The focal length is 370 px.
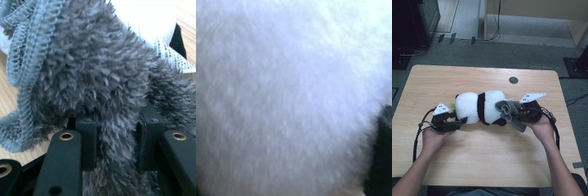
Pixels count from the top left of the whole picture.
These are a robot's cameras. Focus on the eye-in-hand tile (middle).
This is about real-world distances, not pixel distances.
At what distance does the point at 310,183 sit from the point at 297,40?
3.4 cm

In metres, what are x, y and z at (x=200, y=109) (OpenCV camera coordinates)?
(-0.021, 0.003, 0.082)

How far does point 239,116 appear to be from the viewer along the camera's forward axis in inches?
3.49

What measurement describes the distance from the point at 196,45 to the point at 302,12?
0.026m

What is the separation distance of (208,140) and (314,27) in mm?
37

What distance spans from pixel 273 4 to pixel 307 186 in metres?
0.044

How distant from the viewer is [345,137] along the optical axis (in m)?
0.085

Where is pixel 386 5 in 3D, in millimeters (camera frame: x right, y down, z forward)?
(22, -23, 99)

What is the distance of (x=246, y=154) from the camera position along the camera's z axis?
9.1 centimetres

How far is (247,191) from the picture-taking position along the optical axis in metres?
0.089

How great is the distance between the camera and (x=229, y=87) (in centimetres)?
8.7

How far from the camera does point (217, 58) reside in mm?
86

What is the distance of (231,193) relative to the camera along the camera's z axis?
0.084 m

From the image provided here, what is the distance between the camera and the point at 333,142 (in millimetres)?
84

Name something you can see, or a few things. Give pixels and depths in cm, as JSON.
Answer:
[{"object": "white fur", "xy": [239, 50], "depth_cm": 8.7}]
